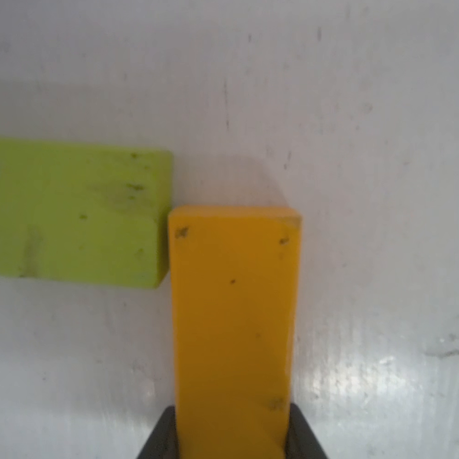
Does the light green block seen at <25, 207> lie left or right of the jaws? left
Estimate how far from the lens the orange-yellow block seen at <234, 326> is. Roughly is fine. 71 mm
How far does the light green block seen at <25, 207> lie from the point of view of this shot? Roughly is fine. 68 mm
